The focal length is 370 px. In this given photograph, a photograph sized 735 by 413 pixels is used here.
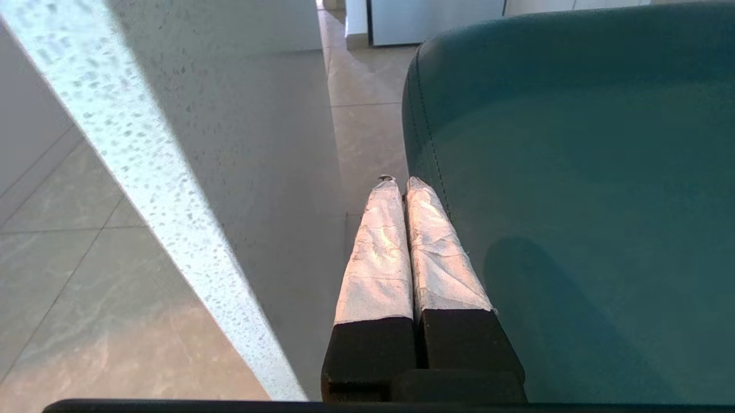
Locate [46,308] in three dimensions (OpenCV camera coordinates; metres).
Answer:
(-0.806, 0.244, 0.932)

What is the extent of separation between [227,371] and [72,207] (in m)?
0.838

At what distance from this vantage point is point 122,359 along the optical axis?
32.48 inches

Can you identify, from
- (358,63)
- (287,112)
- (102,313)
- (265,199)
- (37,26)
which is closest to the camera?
(37,26)

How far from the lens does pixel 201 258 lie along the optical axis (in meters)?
0.251

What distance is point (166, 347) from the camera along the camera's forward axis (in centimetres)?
84.0

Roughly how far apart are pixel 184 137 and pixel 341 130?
4.130ft

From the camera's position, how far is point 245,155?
0.946ft

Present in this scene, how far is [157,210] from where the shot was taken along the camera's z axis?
0.711 ft

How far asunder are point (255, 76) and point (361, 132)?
1103mm

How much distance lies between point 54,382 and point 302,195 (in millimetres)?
756

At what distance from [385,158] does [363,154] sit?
8.1 cm

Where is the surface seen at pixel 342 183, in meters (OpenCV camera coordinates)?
(-0.085, -0.087, 1.211)

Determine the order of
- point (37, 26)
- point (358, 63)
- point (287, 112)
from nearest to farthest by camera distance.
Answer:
point (37, 26), point (287, 112), point (358, 63)

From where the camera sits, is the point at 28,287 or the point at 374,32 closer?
the point at 28,287

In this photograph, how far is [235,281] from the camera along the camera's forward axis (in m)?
0.272

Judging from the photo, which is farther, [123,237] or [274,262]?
[123,237]

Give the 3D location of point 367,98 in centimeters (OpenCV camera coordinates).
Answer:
(-0.8, -47.4, 158.2)

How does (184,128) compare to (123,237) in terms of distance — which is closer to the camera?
(184,128)

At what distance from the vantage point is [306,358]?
455 mm

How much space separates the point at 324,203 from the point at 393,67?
1.262 meters

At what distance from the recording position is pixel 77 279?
98.8 centimetres

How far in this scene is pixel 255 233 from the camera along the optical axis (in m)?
0.301
